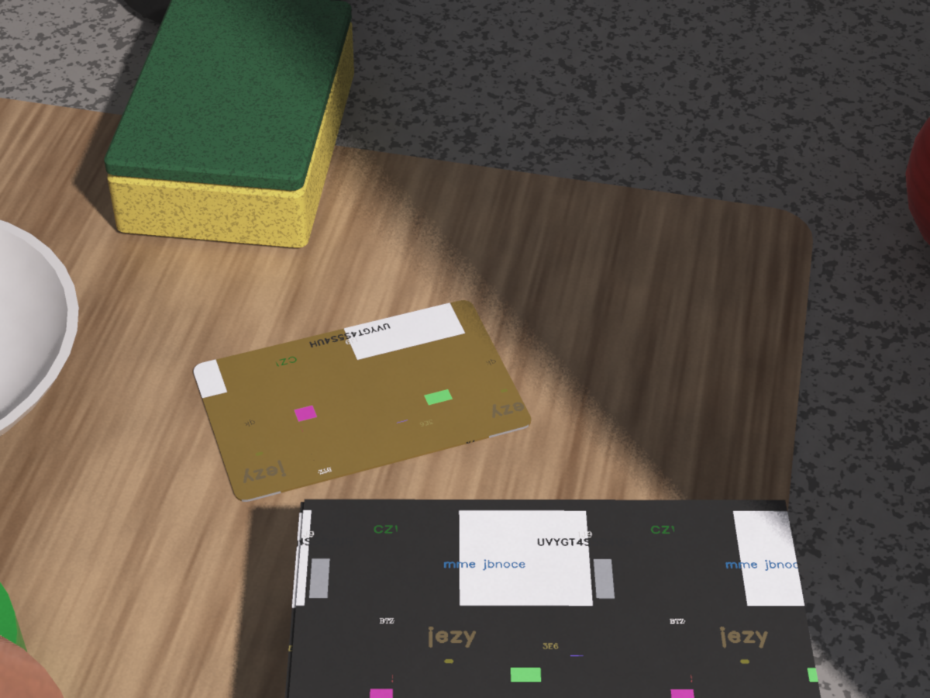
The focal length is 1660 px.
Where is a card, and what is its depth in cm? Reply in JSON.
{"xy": [357, 399], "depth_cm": 47.3}
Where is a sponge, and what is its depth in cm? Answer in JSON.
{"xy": [233, 121], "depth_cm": 51.4}
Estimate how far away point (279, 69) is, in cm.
53.3
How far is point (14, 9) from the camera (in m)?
0.608
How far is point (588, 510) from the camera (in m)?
0.409
